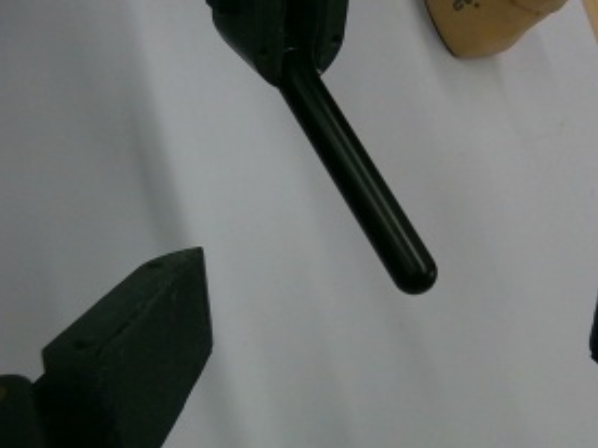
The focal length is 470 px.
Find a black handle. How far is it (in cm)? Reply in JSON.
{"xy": [399, 247], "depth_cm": 12.1}
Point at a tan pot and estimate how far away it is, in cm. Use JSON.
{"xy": [482, 11], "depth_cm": 30.1}
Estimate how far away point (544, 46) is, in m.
0.40
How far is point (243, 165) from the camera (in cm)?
23.7
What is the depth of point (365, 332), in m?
0.25
